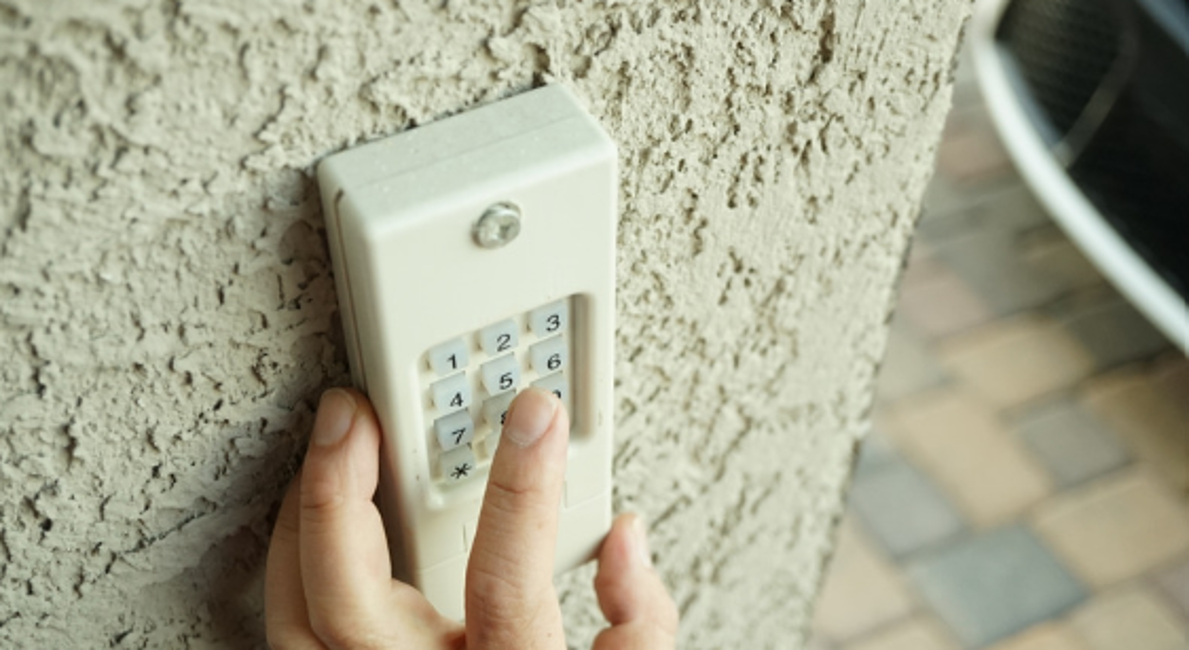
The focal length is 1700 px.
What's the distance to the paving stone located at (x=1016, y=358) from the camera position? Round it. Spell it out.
Two hundred four centimetres
